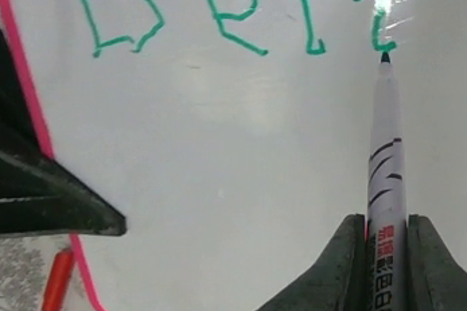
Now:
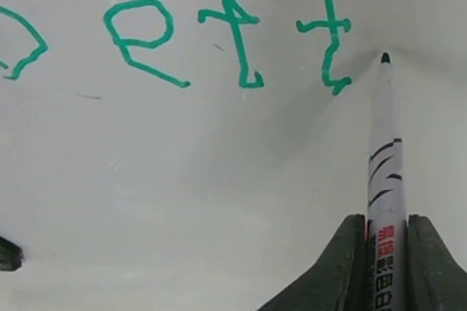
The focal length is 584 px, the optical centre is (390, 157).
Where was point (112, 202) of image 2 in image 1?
[206, 161]
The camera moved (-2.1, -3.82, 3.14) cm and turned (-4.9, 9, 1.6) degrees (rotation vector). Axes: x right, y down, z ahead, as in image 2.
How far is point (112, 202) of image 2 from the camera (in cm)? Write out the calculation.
In image 1: (206, 161)
Lens distortion: small
Corrected for the turn = (206, 161) rotated by (4.9, -9, -1.6) degrees = (98, 116)
Disparity in y = 116 - 202 = -86 px
Pixels from centre = 116 - 157 = -41 px
Depth = (focal length * move down - pixels from centre * move ahead) / disparity = (584 * (-3.82) - (-41) * 3.14) / (-86) = (-2230.88 - (-128.74)) / (-86) = -2102.14 / (-86) = 24.4 cm
